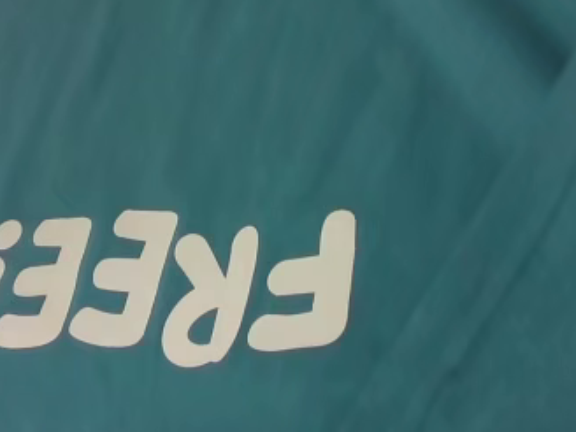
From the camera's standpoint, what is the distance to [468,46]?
34.5 centimetres

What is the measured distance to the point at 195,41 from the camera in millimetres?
425

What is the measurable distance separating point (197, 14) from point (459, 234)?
0.557 feet

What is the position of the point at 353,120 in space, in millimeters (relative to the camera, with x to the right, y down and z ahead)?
(22, -32, 360)

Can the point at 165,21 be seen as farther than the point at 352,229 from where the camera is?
Yes

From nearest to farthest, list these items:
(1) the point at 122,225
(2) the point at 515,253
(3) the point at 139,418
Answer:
(2) the point at 515,253 → (3) the point at 139,418 → (1) the point at 122,225

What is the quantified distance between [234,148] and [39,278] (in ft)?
0.308

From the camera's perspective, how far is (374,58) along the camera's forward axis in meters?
0.368

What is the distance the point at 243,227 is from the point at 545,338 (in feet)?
0.388

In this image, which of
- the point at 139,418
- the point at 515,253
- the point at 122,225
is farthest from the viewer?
the point at 122,225

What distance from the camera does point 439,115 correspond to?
342 millimetres

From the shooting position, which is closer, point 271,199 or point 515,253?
point 515,253

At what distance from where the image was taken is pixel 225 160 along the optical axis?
384mm

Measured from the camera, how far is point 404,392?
0.985 ft

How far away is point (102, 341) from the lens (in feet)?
1.226

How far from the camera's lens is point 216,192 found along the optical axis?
0.379 meters

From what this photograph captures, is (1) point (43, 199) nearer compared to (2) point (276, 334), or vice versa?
(2) point (276, 334)

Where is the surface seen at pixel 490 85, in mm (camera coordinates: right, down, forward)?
(63, -41, 333)

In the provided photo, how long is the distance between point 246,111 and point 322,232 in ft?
0.225

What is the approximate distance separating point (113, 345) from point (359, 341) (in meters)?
0.098

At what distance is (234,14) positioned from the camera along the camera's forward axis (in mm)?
420

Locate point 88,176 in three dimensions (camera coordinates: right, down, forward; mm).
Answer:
(-79, -16, 420)
